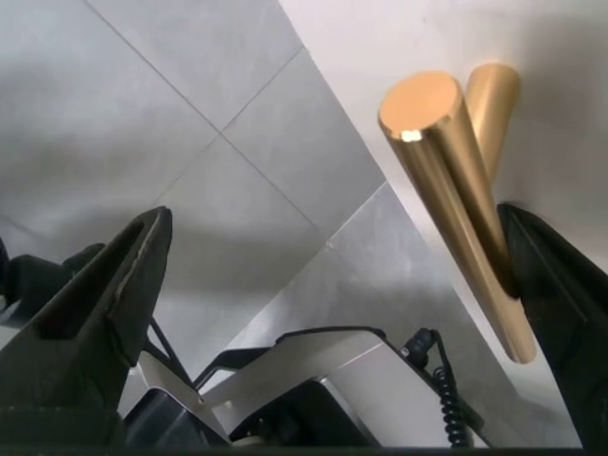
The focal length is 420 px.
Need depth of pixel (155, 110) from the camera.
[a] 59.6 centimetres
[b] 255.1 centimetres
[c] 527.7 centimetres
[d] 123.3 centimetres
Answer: a
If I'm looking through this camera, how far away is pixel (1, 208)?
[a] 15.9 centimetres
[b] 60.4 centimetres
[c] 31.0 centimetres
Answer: b
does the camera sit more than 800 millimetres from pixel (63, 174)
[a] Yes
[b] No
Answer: b
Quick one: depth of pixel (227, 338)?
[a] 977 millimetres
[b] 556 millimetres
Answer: a
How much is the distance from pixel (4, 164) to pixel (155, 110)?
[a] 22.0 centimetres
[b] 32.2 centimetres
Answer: a
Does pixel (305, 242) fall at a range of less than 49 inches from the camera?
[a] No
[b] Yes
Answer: b
